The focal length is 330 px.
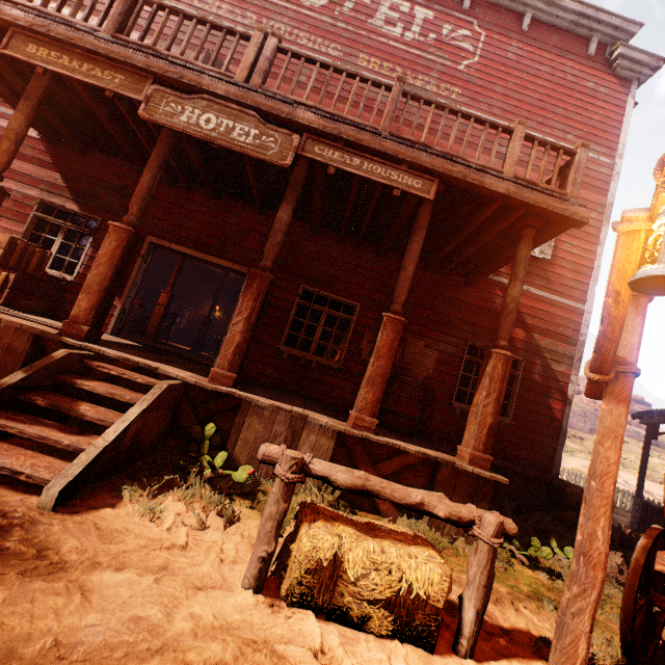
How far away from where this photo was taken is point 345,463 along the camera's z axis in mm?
4520

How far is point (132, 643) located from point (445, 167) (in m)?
5.36

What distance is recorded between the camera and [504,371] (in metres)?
4.73

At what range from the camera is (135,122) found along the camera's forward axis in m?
5.75

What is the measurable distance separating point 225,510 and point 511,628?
2.60 meters

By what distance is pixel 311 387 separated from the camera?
7.23 metres

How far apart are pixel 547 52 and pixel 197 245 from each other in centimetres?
1043

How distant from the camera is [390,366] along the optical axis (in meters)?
4.61

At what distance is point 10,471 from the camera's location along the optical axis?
97.2 inches

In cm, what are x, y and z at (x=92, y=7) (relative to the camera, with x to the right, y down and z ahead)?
(-335, -454, 464)

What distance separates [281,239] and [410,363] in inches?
164

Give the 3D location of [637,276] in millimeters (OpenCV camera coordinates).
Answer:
(1433, -261, 1562)

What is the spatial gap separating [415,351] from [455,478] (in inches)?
135

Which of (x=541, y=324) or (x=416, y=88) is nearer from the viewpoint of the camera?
(x=541, y=324)

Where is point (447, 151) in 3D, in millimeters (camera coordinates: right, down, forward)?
(1632, -2577, 4727)

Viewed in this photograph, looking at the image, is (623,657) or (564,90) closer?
(623,657)

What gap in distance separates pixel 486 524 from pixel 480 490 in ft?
7.75

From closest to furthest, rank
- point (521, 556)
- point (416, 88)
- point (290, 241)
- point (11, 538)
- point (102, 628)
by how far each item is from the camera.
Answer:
point (102, 628) → point (11, 538) → point (521, 556) → point (290, 241) → point (416, 88)

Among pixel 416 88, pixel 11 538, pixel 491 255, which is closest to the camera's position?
pixel 11 538

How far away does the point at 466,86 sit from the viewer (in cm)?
852

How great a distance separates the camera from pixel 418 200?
532cm

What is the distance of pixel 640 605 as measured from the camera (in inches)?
109

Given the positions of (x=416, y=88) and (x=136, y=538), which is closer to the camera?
(x=136, y=538)
